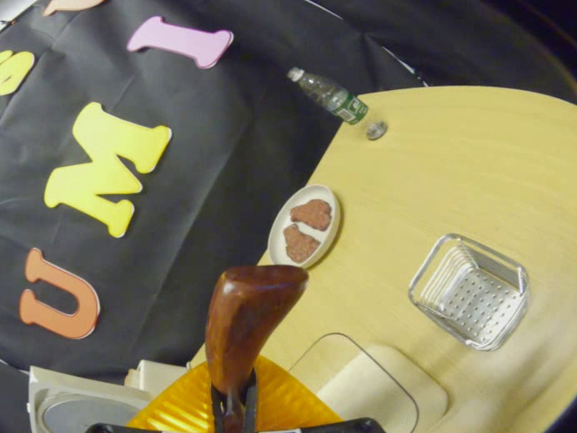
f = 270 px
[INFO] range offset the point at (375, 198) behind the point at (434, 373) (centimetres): 25
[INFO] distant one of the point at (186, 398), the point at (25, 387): point at (25, 387)
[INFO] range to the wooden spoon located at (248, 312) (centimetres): 8
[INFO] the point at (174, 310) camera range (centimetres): 68
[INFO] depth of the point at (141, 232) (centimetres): 64
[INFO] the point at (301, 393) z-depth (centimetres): 9
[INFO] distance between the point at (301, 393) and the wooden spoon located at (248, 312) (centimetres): 5
